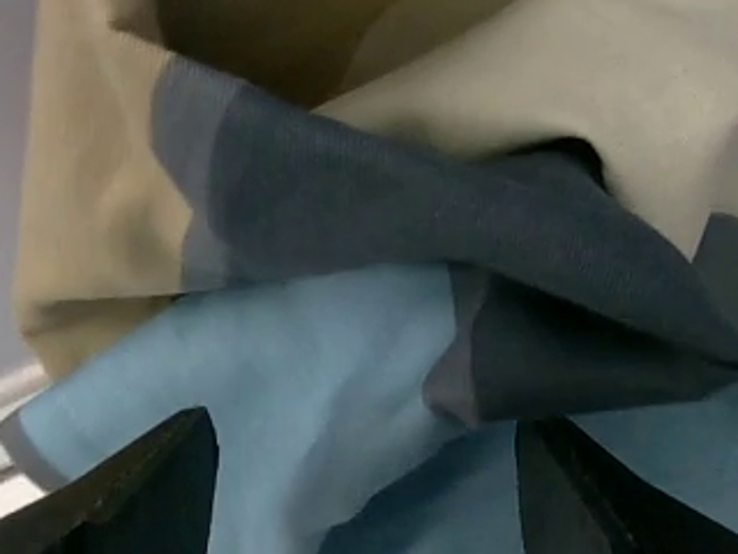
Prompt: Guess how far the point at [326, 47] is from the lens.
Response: 19.0 centimetres

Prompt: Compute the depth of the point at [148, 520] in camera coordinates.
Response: 10.9 centimetres

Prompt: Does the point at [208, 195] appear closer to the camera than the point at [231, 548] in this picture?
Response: yes

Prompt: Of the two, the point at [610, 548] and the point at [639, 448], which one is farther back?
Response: the point at [639, 448]

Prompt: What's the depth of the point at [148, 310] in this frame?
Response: 18.5 centimetres

